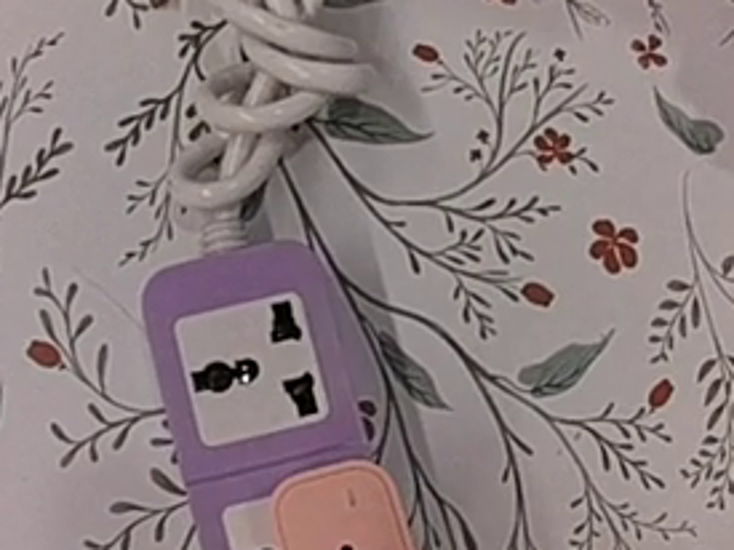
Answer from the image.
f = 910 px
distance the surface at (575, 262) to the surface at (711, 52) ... 9.1 centimeters.
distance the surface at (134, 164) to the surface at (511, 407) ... 13.3 centimeters.
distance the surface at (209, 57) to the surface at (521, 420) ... 14.6 centimeters.
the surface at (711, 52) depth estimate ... 28.8 centimeters.
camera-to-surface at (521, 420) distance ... 26.3 centimeters.
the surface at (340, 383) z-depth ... 23.2 centimeters.
